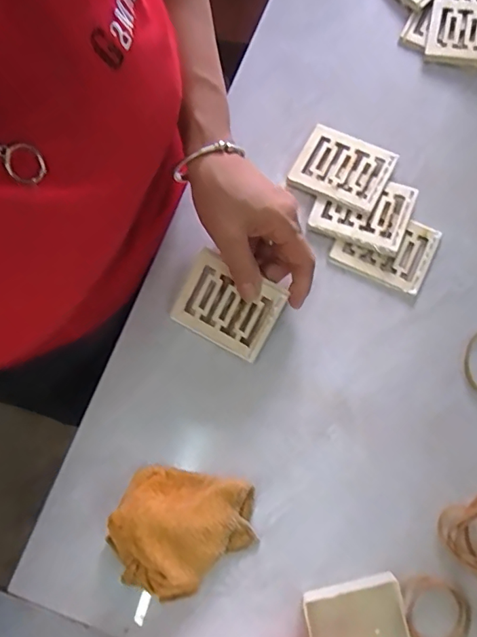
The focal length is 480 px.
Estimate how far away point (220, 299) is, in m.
0.389
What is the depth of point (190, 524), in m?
0.330
